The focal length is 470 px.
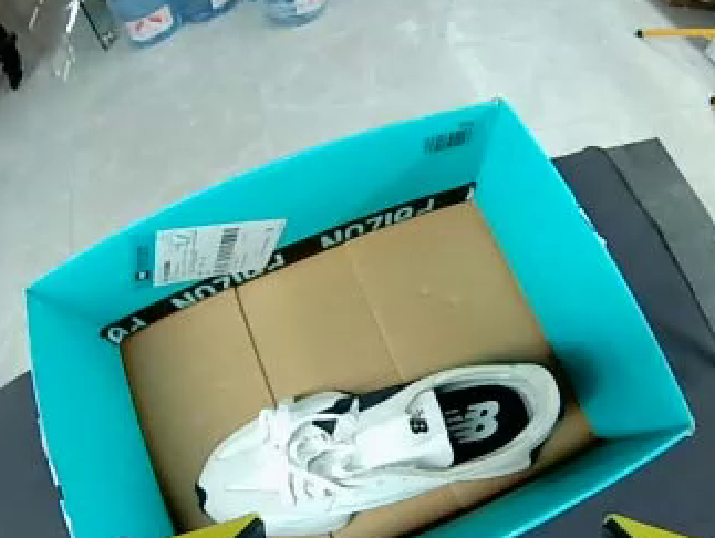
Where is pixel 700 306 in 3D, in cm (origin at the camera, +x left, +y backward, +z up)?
(-37.7, -41.4, -2.7)

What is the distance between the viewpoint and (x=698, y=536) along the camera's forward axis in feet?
1.011

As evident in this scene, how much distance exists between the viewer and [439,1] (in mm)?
1877

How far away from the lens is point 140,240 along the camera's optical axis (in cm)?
32.4

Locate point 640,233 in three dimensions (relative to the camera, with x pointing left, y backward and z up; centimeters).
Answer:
(-31.4, -45.6, 5.2)

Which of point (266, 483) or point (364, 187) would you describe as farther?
point (364, 187)

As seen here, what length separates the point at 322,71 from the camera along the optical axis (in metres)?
1.682

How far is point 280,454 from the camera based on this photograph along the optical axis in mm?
309

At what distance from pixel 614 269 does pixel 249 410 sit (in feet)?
1.056

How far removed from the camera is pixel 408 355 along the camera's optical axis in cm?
40.9

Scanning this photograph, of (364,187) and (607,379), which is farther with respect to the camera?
(364,187)

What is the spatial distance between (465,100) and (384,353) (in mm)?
1401

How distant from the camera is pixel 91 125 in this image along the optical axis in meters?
1.709

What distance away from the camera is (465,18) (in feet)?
5.940

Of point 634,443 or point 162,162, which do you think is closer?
point 634,443

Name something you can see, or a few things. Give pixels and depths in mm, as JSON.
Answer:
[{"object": "paper tag", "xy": [215, 246], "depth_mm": 374}]

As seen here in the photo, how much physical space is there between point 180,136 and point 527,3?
64.54 inches

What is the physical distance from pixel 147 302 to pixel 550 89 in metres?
1.673
